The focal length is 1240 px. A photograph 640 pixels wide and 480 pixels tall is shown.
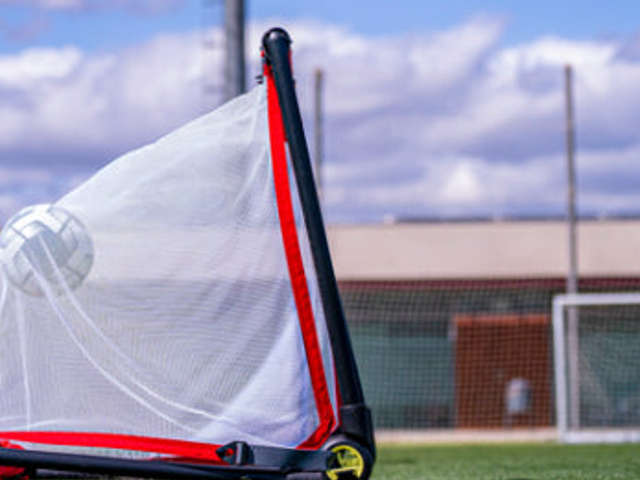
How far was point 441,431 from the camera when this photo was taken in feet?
61.6

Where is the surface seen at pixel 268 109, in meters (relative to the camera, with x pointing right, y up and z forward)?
(-0.23, 0.58, 5.47)

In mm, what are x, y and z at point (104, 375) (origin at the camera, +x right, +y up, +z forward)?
(-905, -569, 5174)

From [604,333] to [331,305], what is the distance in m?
14.0

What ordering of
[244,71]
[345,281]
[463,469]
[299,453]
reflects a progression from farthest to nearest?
[345,281], [244,71], [463,469], [299,453]

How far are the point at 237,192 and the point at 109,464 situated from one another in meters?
1.28

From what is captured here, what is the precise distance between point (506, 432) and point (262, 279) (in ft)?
45.0

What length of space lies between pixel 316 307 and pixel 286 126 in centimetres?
80

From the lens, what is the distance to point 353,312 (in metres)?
19.8

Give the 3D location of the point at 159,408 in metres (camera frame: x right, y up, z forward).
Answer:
(-0.66, -0.70, 5.12)

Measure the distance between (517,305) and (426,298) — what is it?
5.47 feet

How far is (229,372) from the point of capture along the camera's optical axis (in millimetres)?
5194

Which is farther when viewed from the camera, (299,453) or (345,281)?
(345,281)

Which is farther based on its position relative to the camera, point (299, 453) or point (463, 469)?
point (463, 469)

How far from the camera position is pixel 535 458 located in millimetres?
11236

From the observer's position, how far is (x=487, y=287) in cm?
2111

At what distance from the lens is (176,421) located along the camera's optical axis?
511 cm

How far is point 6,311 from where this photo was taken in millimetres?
5311

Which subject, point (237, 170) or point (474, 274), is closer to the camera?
point (237, 170)

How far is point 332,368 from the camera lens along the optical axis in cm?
527

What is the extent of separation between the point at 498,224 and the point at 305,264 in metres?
17.4

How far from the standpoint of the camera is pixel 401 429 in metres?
19.1

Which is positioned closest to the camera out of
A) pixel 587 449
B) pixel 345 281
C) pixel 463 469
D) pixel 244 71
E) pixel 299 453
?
pixel 299 453
